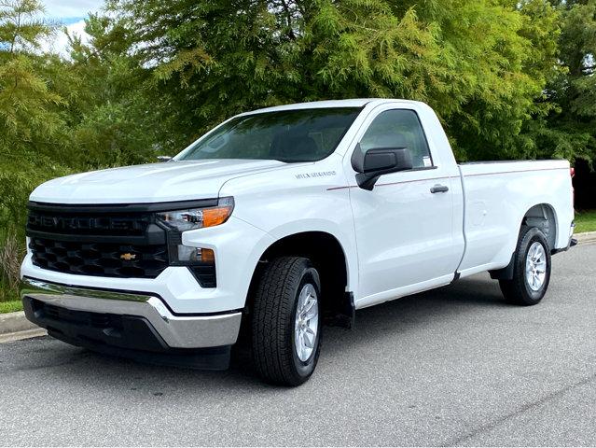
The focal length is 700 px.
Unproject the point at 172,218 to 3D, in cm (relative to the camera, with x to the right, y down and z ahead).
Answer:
(-74, -3, 412)

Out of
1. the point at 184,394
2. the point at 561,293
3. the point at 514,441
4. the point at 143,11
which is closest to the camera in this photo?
the point at 514,441

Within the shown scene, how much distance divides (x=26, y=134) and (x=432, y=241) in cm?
495

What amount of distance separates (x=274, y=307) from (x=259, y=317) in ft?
0.37

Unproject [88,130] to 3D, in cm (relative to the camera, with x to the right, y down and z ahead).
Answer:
(-328, -147, 1098)

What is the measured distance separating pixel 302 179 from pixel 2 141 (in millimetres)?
5078

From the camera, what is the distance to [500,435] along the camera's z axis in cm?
383

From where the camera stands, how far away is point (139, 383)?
4.74 meters

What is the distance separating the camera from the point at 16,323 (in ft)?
20.1

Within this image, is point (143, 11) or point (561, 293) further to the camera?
point (143, 11)

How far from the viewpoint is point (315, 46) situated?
10688 mm

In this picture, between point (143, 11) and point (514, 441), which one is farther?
point (143, 11)

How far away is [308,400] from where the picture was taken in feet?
14.4

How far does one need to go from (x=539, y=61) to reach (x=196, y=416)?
21348 mm

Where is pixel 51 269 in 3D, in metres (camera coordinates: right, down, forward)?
(-1.64, 0.30, 4.66)

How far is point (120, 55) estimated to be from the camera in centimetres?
1173

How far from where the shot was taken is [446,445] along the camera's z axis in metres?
3.70

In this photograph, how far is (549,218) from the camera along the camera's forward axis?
311 inches

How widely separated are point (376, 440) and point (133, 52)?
9185 mm

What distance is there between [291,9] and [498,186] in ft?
18.5

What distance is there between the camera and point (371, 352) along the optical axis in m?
5.55

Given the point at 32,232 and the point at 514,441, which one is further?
the point at 32,232

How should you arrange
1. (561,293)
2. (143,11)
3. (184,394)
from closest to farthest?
(184,394)
(561,293)
(143,11)
